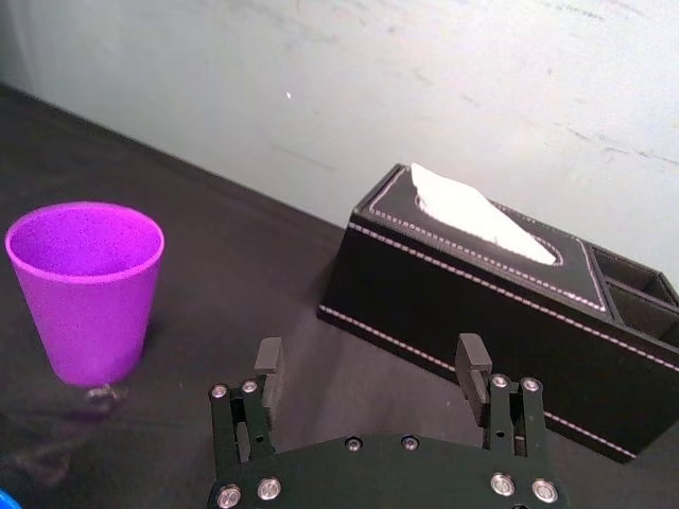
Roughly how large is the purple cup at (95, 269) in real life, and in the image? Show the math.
Physical size ~ 9.4 cm
Endpoints: (69, 203), (133, 367)
Apparent size = sqrt((133 - 69)**2 + (367 - 203)**2) = 176 px
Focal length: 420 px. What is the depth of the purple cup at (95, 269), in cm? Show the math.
Depth = focal length * physical size / apparent size = 420 * 9.4 / 176 = 22.4 cm
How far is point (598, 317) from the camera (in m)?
0.243
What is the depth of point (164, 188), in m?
0.409
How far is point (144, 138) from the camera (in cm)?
80.5
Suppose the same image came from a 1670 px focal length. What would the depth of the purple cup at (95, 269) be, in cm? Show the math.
Depth = focal length * physical size / apparent size = 1670 * 9.4 / 176 = 89.2 cm
